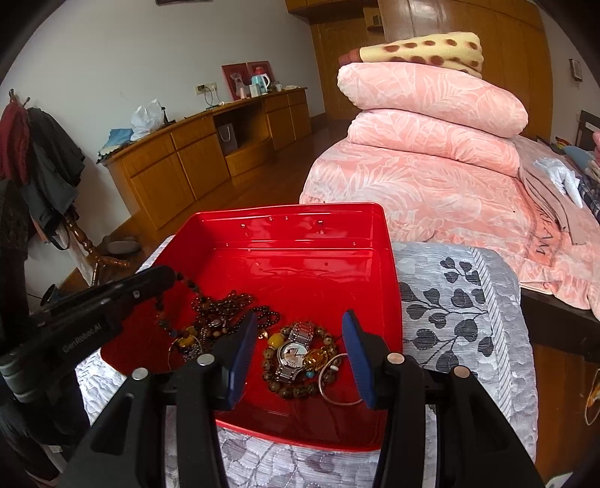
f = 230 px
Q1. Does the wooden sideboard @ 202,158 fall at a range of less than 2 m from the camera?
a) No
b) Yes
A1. b)

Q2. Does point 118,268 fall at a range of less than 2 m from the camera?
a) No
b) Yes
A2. b)

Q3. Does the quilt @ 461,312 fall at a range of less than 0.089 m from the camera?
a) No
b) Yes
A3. a)

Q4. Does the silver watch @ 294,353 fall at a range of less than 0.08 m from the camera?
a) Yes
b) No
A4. b)

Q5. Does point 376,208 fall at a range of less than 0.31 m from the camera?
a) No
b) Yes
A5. b)

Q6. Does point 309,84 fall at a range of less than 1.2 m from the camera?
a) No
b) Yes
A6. a)

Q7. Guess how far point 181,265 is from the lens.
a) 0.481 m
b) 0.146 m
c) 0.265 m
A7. c)

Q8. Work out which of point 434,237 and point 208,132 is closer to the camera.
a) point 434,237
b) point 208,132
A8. a)

